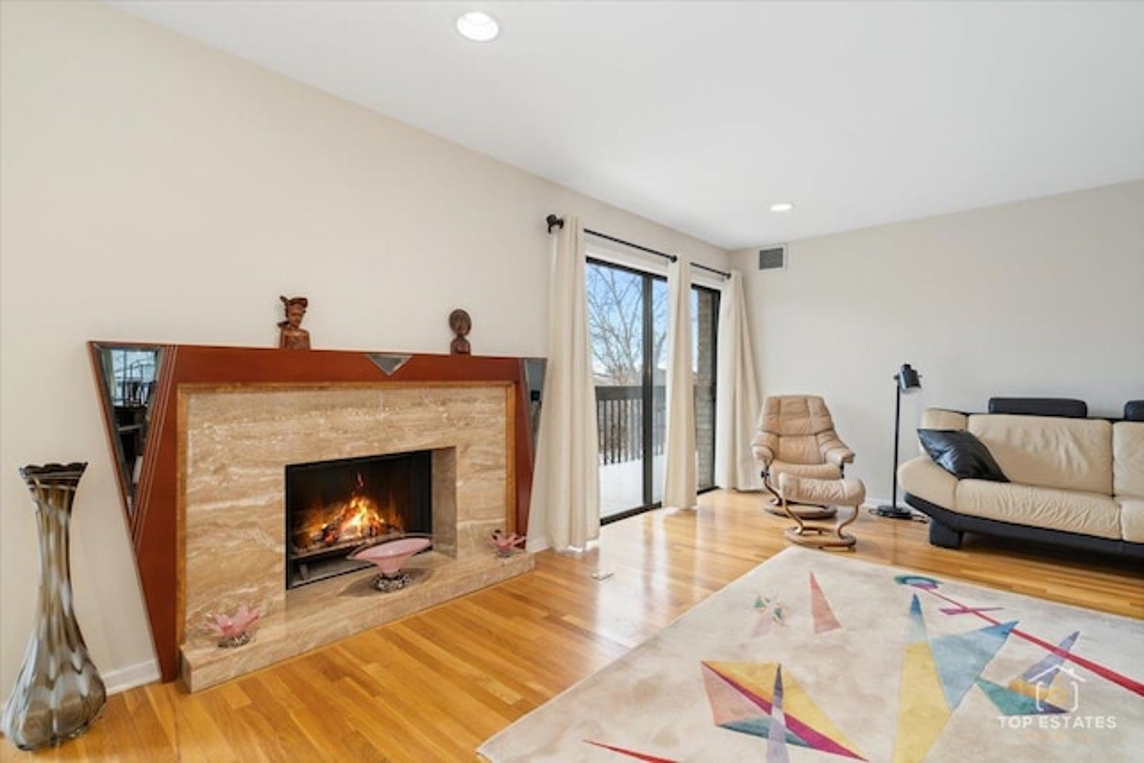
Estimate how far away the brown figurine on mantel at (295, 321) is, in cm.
242.4
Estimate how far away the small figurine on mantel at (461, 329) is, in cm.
311.3
